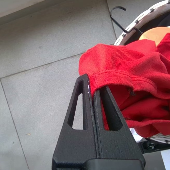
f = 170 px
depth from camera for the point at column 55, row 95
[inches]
It's about 32.5 in away.

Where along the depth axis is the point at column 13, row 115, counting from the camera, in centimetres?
About 86.8 cm.

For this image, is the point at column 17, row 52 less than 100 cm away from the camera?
yes

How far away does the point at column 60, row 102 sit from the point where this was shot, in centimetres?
The point at column 60, row 102 sits about 82.7 cm away.

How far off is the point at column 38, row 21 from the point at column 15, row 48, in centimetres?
Roughly 17.5 cm in a straight line.

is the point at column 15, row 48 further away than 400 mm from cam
yes

